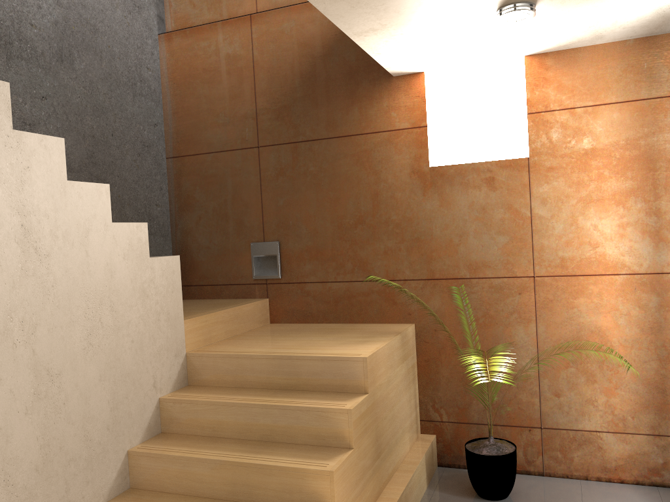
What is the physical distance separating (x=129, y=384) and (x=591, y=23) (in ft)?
9.56

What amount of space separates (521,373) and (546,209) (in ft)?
3.29

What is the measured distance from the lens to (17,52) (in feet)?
10.5

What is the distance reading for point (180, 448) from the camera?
2.73 meters

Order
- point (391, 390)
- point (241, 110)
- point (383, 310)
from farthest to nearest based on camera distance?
point (241, 110)
point (383, 310)
point (391, 390)

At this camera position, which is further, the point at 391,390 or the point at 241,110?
the point at 241,110

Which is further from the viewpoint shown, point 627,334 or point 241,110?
point 241,110

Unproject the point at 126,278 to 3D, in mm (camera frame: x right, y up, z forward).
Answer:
(-1003, -134, 2791)

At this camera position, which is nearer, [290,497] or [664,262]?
[290,497]

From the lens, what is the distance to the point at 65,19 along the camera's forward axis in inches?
139

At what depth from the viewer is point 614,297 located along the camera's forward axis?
332cm

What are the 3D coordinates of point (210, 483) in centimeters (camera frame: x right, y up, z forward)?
(-56, -104, 259)

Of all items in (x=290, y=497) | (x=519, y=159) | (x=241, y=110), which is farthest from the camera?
(x=241, y=110)

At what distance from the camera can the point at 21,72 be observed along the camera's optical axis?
127 inches

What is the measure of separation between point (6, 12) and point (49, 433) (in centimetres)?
228

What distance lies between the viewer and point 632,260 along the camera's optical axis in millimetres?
3282

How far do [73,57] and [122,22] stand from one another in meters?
0.59

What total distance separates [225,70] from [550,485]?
3.45 m

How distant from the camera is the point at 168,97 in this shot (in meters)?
4.36

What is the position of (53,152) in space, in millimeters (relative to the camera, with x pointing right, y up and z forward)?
(-1174, 410, 2418)

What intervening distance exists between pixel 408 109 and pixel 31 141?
2231mm

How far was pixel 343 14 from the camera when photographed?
104 inches

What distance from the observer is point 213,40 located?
4198mm
